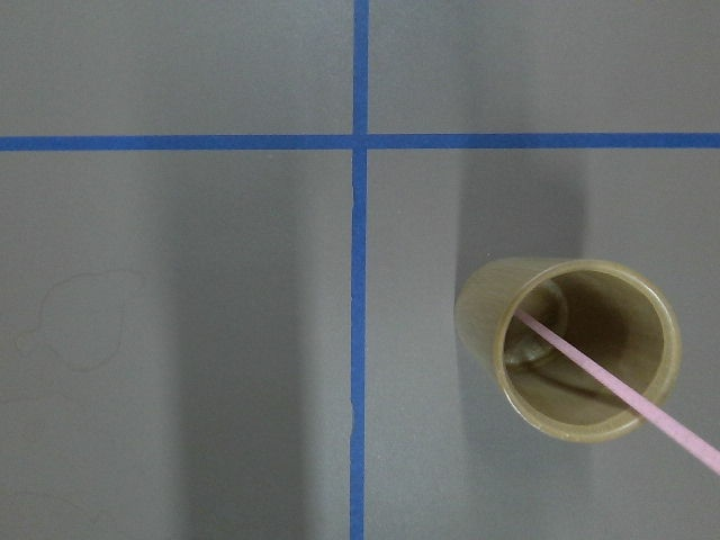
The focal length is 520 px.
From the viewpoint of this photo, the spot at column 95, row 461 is 37.6 centimetres away.
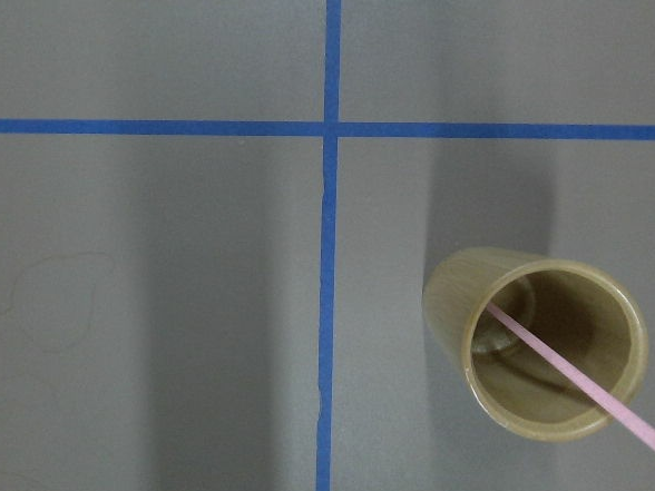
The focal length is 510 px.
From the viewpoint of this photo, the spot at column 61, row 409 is 37.6 centimetres away.
